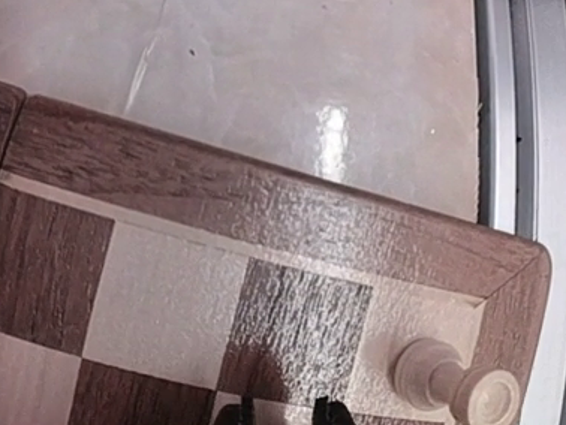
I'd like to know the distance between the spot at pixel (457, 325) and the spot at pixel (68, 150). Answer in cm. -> Approximately 10 cm
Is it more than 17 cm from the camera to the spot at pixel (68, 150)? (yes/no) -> No
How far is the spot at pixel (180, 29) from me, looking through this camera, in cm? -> Approximately 14 cm
